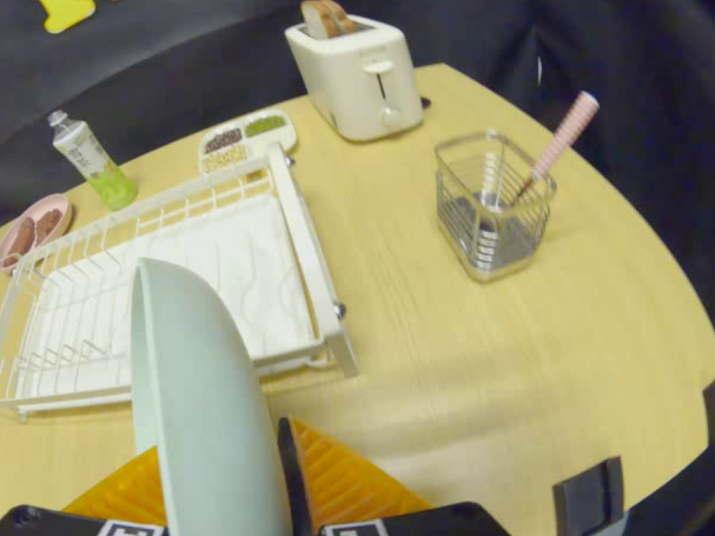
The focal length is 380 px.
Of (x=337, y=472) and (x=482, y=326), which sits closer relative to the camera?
(x=337, y=472)

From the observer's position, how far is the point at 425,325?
31.6 cm

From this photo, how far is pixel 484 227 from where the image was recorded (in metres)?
0.33

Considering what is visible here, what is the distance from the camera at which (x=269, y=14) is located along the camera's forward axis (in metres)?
0.56

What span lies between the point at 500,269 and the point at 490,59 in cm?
76.8

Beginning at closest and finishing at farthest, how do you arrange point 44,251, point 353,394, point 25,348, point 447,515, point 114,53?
point 447,515 < point 353,394 < point 25,348 < point 44,251 < point 114,53

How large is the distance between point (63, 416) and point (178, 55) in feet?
2.39

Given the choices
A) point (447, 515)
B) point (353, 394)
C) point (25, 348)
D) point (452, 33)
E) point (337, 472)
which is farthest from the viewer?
point (452, 33)

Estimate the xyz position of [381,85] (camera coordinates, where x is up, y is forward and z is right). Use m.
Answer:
(0.266, 0.438, 0.046)

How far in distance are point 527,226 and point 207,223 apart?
14.55 inches

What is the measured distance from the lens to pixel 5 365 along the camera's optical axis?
0.32 m

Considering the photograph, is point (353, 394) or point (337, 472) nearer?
point (337, 472)

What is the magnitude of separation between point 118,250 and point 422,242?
39.0 cm

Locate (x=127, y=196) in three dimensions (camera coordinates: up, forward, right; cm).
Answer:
(14.1, 52.8, -36.7)

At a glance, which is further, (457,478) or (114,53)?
(114,53)

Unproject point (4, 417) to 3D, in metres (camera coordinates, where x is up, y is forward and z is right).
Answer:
(-0.217, 0.270, -0.408)

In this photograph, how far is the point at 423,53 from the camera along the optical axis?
722 millimetres

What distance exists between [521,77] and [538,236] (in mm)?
806

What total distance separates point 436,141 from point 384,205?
0.18m

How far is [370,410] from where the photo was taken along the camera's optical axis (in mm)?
264

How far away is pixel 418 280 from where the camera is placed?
35.4 centimetres

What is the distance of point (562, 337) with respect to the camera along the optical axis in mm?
289

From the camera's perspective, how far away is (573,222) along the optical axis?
38.6cm
